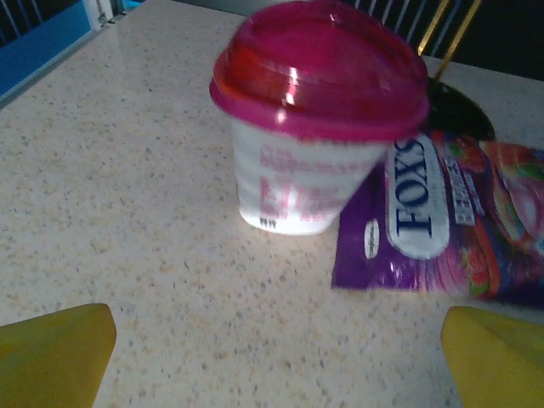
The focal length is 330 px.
| offset from gripper axis to the pink-lidded cup @ column 319, row 111 | 0.02m to the right, then 0.05m up |
| the pink-lidded cup @ column 319, row 111 camera depth | 0.13m |
